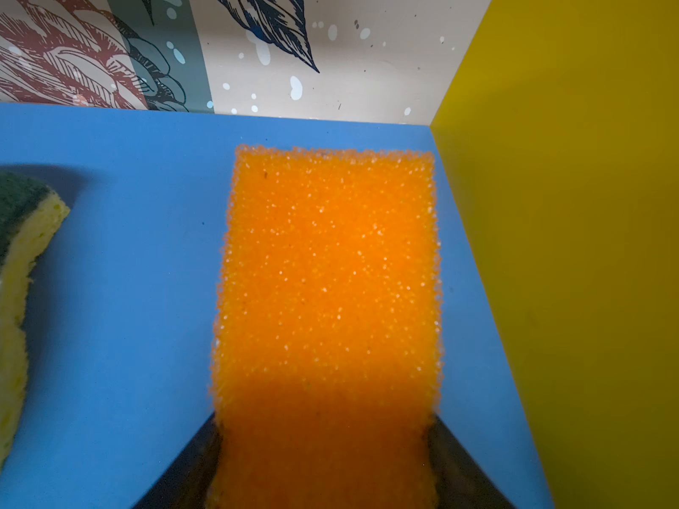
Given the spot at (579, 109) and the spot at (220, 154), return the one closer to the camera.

The spot at (579, 109)

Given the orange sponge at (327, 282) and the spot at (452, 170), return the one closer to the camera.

The orange sponge at (327, 282)

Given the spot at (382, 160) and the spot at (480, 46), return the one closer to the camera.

The spot at (382, 160)

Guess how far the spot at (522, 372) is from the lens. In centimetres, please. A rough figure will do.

12 cm

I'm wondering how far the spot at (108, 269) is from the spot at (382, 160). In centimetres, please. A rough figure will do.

12 cm

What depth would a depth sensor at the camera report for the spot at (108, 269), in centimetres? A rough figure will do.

11 cm

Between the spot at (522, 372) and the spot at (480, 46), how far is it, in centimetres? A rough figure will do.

13 cm

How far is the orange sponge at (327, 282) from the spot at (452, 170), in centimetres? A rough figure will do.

12 cm

